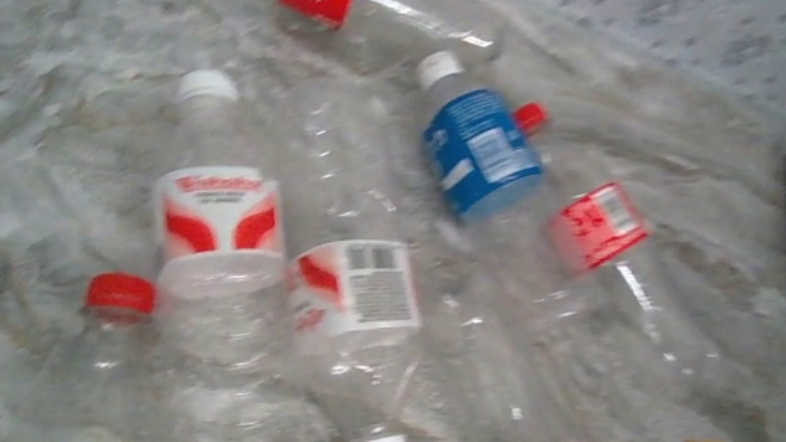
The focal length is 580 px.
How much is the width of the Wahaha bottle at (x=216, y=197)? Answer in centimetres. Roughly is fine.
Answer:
Around 6 cm across.
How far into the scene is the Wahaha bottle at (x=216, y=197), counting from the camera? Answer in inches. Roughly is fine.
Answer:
Around 11 in.
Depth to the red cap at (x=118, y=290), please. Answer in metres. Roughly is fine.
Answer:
Maybe 0.27 m.
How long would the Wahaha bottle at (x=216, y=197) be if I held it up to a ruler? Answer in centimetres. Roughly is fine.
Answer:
I'd say 17 cm.
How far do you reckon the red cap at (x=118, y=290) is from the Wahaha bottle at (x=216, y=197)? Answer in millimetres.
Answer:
roughly 63 mm
